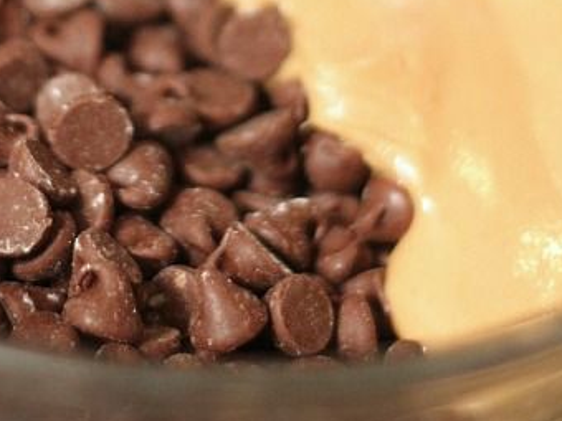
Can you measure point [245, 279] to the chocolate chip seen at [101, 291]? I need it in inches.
I get 0.8 inches.
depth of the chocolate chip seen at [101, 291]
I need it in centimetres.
Roughly 24.4 centimetres.
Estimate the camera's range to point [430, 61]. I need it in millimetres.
277 millimetres or so.
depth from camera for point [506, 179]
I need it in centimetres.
26.4 centimetres or so.
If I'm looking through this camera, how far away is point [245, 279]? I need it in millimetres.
About 255 millimetres from the camera.
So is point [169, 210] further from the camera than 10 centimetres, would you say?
yes
